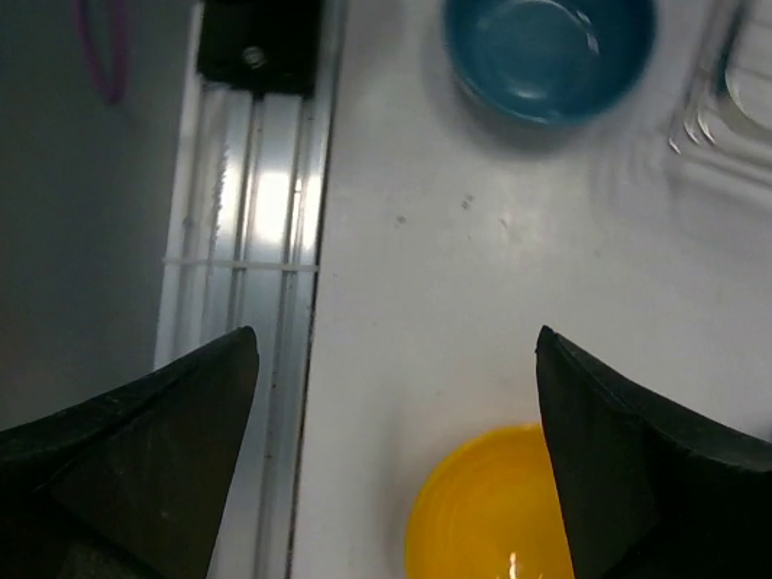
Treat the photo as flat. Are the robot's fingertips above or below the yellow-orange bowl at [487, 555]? above
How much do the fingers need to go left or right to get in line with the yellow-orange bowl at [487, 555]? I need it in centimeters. 4.6 centimetres right
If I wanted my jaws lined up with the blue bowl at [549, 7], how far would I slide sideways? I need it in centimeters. 8.4 centimetres right
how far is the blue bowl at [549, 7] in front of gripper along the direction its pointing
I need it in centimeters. 26.1 centimetres
